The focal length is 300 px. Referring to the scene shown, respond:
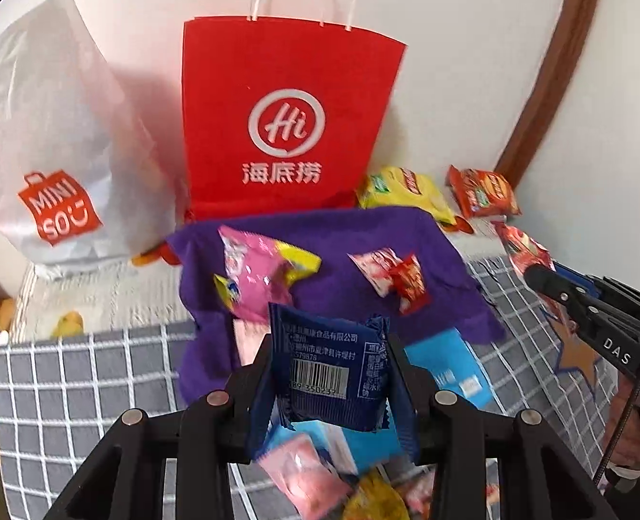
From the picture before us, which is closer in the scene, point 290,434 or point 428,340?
point 290,434

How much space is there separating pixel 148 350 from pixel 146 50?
35.2 cm

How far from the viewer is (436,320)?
0.34 meters

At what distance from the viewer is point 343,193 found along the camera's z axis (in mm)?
391

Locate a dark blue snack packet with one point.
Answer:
[329,373]

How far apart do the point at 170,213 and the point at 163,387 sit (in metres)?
0.21

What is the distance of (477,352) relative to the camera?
32.0 cm

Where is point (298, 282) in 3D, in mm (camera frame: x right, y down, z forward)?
(-25, 26, 342)

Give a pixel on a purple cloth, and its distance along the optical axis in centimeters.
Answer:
(336, 240), 39.8 centimeters

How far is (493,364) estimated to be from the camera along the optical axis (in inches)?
12.24

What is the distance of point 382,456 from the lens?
18.4cm

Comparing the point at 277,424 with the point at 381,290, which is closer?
the point at 277,424

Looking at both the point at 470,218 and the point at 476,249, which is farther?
the point at 470,218

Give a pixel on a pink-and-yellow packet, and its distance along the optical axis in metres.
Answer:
(254, 274), 0.264 metres

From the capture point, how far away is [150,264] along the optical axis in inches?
12.89

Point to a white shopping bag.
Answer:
(47,160)

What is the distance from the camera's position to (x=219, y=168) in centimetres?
31.8

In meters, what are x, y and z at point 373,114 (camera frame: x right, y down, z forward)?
(0.061, -0.170, 0.311)

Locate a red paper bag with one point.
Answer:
(283,117)

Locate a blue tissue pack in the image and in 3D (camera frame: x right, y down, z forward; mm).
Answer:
(450, 370), at (118, 100, 236)

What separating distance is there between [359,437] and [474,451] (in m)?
0.17

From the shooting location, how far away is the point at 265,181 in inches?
13.74

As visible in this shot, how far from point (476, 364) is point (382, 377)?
20.9 centimetres
